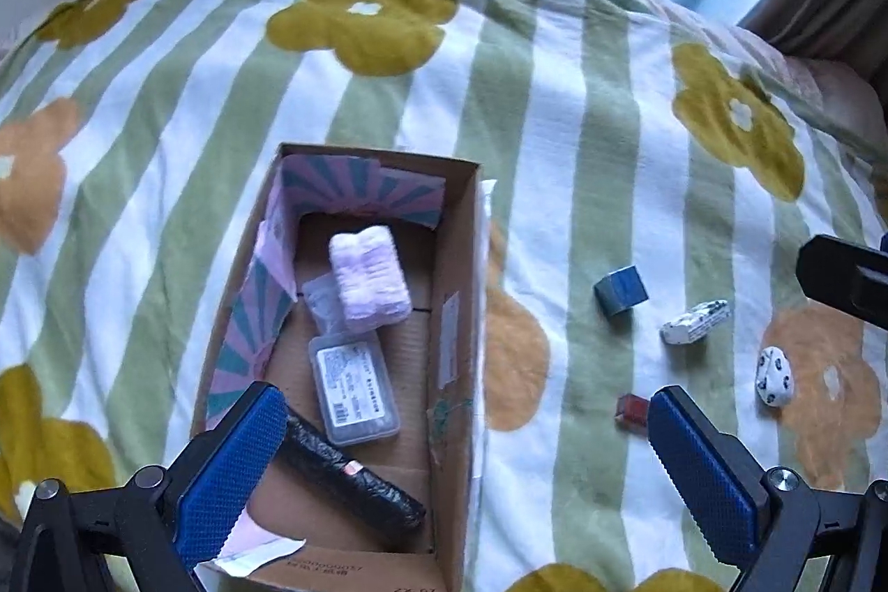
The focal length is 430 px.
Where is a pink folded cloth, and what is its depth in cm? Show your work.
Location: (369, 275)
Endpoints: (357, 232), (382, 325)
Span in pixels = √((382 − 357)² + (325 − 232)²) = 96 px
Actual span ≈ 7.6 cm
Distance = focal length × actual span ÷ span in pixels = 430 × 7.6 ÷ 96 = 34.0 cm
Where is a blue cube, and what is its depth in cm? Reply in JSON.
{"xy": [620, 290], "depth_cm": 39.4}
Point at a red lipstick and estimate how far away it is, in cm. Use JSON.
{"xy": [633, 412], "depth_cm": 36.2}
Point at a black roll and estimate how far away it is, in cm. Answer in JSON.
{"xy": [350, 484], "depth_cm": 28.4}
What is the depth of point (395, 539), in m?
0.29
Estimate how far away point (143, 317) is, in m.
0.32
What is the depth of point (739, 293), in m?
0.44
